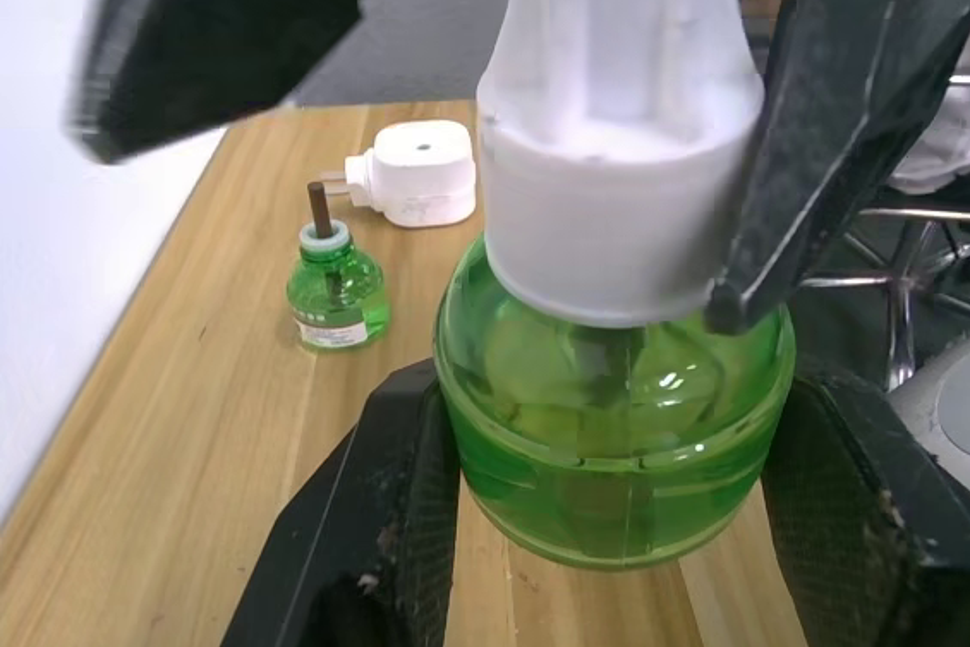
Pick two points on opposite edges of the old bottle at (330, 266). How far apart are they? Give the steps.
Physical size: about 3.7 cm
Edge pixels: (288, 281), (366, 254)
Size in pixels = sqrt((366 - 288)^2 + (281 - 254)^2) = 83 px
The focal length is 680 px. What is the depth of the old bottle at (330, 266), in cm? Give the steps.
Distance = focal length * physical size / size in pixels = 680 * 3.7 / 83 = 30.3 cm
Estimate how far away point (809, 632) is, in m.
0.074
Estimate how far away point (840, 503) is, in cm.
6.7
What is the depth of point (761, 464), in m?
0.078
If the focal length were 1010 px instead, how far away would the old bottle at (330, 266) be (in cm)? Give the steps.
Distance = focal length * physical size / size in pixels = 1010 * 3.7 / 83 = 45.0 cm
